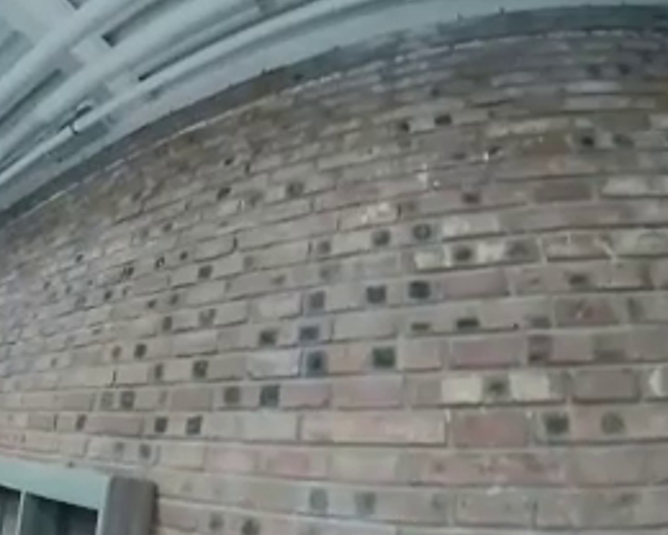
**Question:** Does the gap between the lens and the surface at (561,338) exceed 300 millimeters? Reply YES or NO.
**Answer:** YES

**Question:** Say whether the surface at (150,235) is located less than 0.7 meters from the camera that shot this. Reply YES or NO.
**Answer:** NO

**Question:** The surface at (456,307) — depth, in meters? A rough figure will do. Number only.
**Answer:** 0.63

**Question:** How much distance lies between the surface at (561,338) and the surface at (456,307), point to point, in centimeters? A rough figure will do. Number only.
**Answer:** 17

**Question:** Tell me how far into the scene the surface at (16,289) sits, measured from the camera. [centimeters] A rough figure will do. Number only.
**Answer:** 113

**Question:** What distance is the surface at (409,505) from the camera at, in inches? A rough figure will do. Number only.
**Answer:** 19

